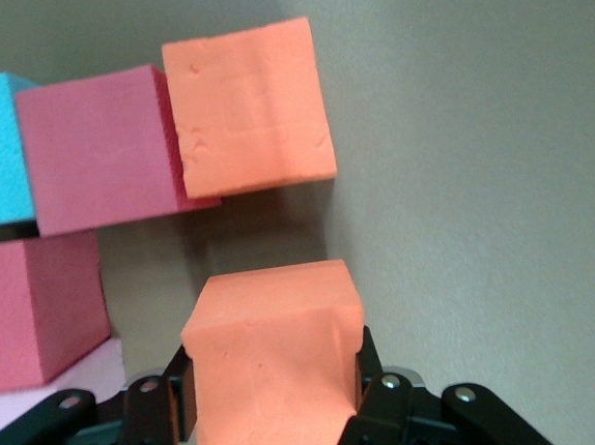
Question: What depth would a depth sensor at the camera report for the gripped cube located at (274, 346) (meters)? Number only.
Answer: 0.130

Question: Estimate the placed orange cube located at (249, 105)'s real width, not how big it looks in the image. In meters, please. Number only.
Answer: 0.057

